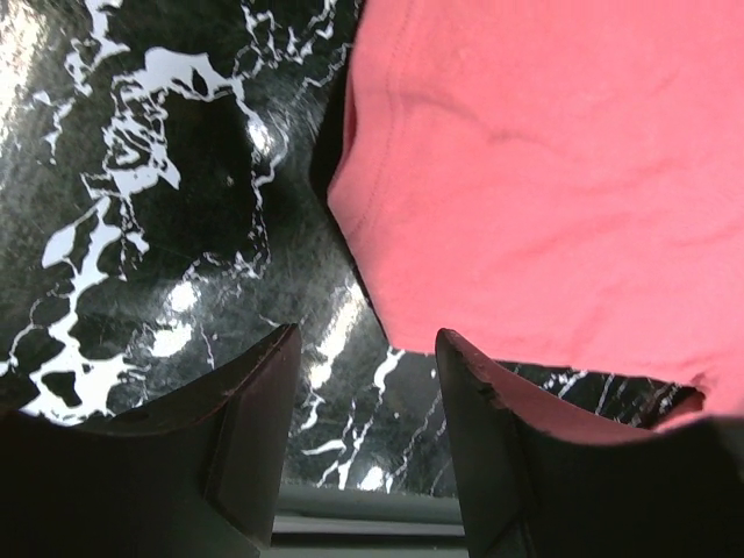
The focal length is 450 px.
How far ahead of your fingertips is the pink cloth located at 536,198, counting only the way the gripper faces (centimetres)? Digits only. 9.3
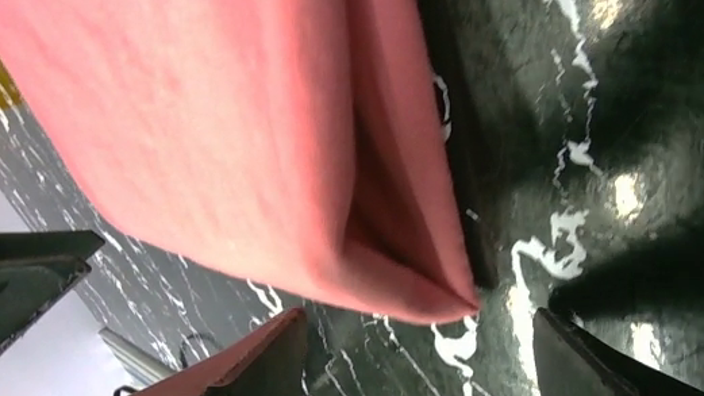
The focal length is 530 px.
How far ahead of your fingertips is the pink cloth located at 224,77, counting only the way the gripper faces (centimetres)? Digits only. 5.3
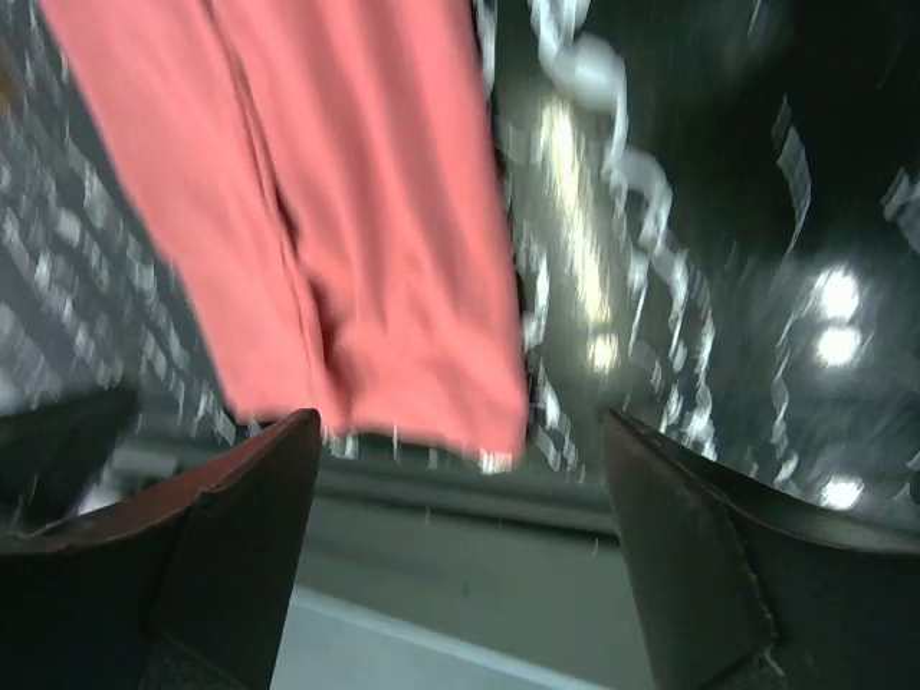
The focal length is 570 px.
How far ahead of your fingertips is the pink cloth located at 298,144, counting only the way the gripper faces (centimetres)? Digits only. 15.3
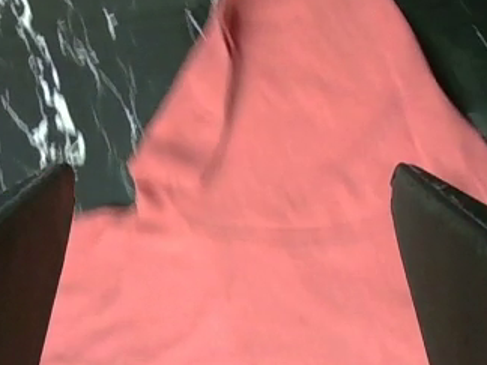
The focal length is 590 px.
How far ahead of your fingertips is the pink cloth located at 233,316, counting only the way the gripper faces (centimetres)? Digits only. 5.2
